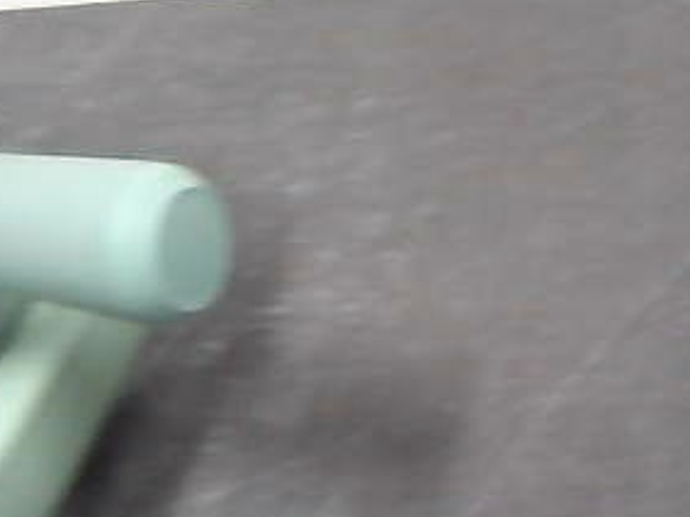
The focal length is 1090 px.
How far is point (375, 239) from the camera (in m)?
0.42
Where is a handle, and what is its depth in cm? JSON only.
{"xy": [125, 236], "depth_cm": 19.6}
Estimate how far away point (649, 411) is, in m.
0.32
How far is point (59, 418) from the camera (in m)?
0.28
